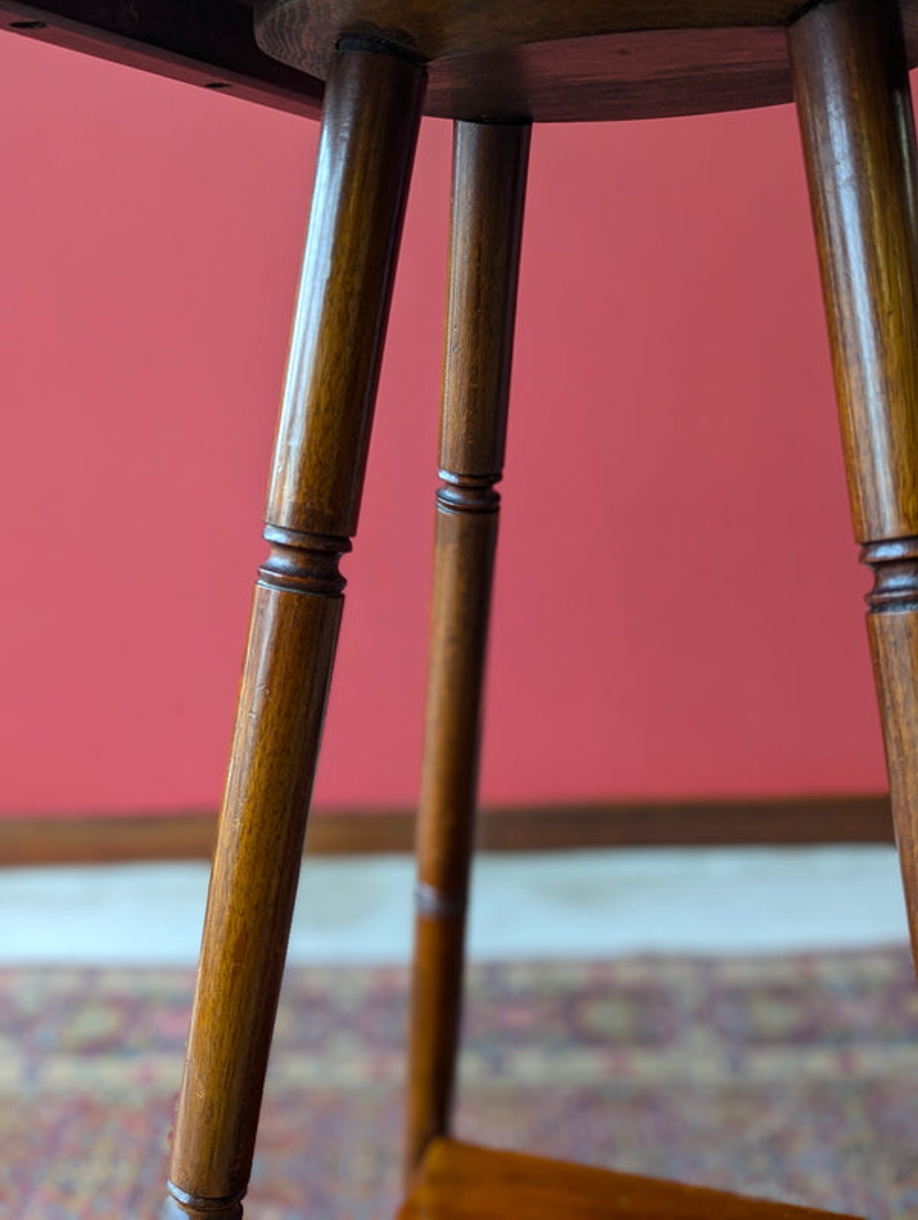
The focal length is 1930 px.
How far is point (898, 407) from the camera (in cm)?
63.9
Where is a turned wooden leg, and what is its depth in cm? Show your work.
Position in the image: (294, 619)
Endpoints: (202, 1216), (377, 58)
Span in the image = √((377 − 202)² + (1216 − 58)²) = 1171 px
Actual span ≈ 41.6 cm
Distance from the camera = focal length × actual span ÷ span in the image = 1930 × 41.6 ÷ 1171 = 68.6 cm
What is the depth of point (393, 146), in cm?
68.6
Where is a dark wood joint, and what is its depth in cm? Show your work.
Position in the image: (303, 562)
Endpoints: (268, 557), (337, 568)
Span in the image = √((337 − 268)² + (568 − 557)²) = 70 px
Actual span ≈ 2.5 cm
Distance from the camera = focal length × actual span ÷ span in the image = 1930 × 2.5 ÷ 70 = 68.9 cm
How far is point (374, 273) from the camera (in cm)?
68.3
